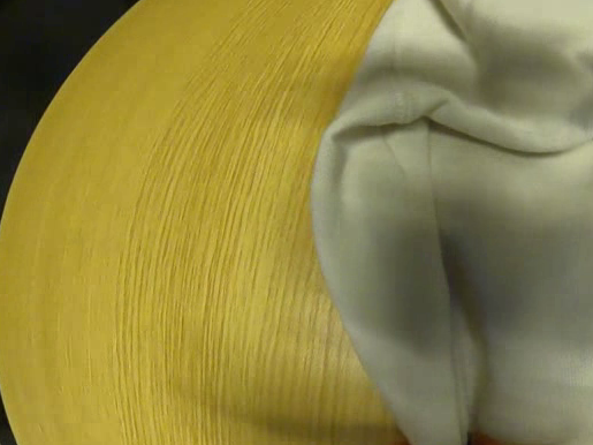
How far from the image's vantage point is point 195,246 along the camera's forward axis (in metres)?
0.183

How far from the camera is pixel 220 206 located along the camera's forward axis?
7.17 inches

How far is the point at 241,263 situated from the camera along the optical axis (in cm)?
17.4

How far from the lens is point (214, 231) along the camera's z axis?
181 millimetres
